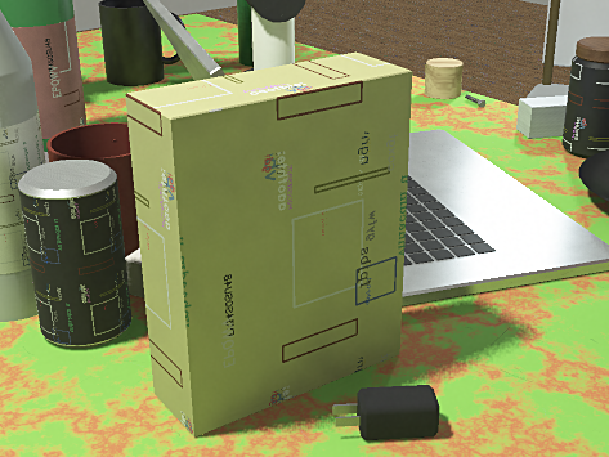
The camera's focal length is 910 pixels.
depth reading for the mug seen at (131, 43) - 1239 mm
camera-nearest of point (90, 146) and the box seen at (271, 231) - the box seen at (271, 231)
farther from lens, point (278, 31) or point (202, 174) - point (278, 31)
